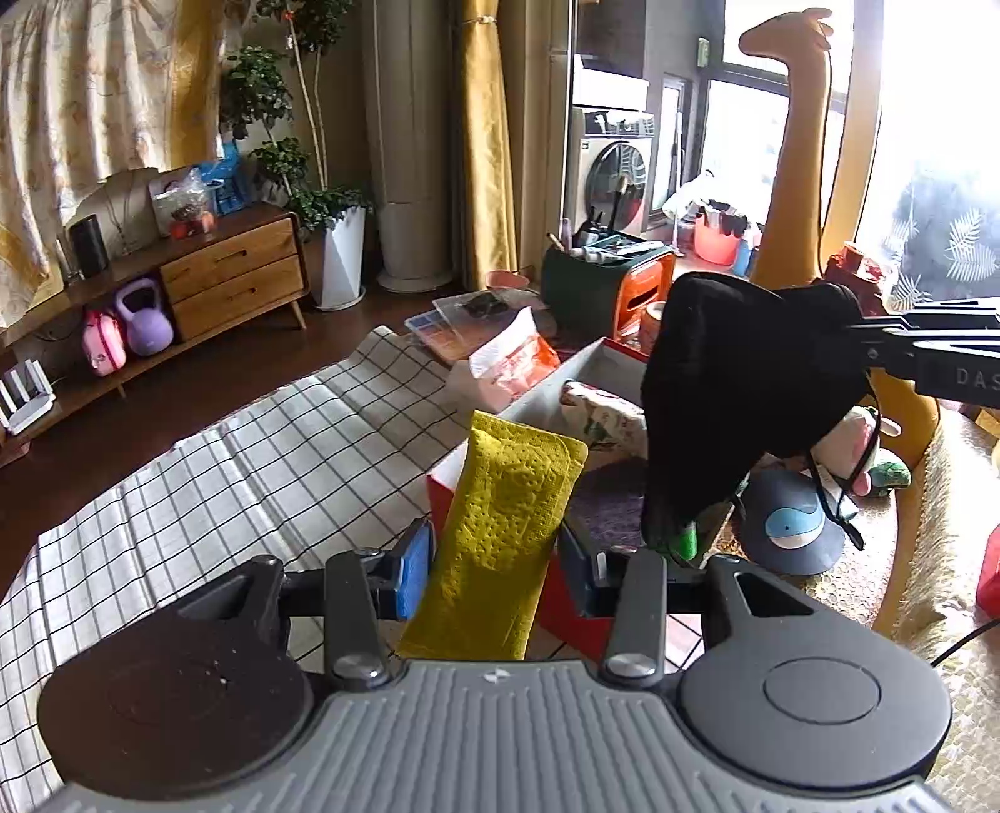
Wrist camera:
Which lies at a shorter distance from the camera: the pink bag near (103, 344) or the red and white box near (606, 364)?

the red and white box

